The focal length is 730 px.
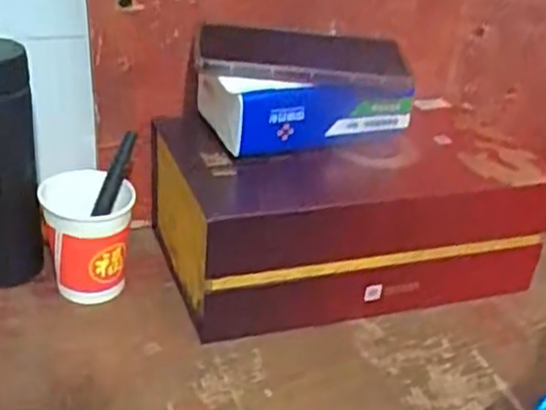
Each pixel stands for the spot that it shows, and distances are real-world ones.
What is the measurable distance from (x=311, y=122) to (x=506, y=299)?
231mm

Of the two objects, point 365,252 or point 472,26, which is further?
point 472,26

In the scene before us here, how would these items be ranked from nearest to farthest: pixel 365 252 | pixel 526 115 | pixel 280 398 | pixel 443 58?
pixel 280 398 < pixel 365 252 < pixel 443 58 < pixel 526 115

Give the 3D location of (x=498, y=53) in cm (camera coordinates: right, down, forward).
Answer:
(22.3, -15.0, 72.8)

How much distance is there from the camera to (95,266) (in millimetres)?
537

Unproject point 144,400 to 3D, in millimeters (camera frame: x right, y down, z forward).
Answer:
(-85, 129, 478)

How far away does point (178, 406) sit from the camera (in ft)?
1.577

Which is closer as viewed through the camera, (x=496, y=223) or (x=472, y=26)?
(x=496, y=223)

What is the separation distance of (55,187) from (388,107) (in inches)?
10.71

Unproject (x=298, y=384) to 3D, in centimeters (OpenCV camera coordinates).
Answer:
(1.8, 12.6, 50.6)

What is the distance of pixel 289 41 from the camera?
0.585 meters

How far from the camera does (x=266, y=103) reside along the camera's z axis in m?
0.544

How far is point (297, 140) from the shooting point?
57.5 centimetres

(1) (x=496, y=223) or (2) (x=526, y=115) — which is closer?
(1) (x=496, y=223)

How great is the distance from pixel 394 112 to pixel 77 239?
26.9 centimetres

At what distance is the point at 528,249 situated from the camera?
615 mm

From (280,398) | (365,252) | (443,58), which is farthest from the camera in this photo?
(443,58)

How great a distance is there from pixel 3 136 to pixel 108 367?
0.603 feet

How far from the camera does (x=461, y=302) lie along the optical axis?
613mm

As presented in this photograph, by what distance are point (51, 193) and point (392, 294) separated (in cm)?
28.2

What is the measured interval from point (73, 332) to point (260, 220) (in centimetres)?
16.9

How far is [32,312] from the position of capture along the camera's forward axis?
54.9cm

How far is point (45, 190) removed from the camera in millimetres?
566
